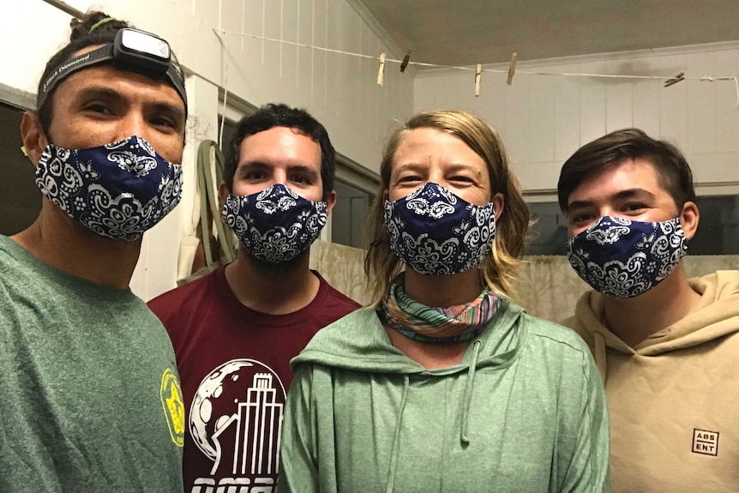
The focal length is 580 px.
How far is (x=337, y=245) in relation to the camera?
8.05ft

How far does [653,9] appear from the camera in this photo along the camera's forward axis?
8.66 feet

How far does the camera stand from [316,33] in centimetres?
235

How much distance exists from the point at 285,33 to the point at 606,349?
1.54 m

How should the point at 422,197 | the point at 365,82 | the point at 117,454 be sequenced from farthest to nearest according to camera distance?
the point at 365,82, the point at 422,197, the point at 117,454

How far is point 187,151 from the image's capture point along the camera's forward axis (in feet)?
5.35

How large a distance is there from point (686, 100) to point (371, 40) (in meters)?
1.68

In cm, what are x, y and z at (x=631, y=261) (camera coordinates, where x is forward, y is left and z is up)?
(117, -53, -3)

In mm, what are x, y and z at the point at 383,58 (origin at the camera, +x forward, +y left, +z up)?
(2031, -50, 659)

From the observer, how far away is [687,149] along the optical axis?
9.90 ft

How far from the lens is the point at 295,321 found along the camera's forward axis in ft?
4.26

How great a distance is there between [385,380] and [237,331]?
411mm

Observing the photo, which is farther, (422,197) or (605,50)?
(605,50)

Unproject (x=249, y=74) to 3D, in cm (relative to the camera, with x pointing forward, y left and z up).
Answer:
(190, 40, 57)

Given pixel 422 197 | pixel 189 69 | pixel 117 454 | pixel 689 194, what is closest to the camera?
pixel 117 454

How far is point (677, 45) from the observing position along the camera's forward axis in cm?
300

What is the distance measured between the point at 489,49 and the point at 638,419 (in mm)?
2353

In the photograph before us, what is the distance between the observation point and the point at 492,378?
99 centimetres

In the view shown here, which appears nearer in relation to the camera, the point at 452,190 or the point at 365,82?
the point at 452,190

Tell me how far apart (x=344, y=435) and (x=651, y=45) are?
9.44 feet

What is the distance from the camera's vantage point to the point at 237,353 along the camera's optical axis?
1.23 metres

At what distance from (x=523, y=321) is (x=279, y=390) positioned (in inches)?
20.4

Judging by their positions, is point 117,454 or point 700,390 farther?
point 700,390
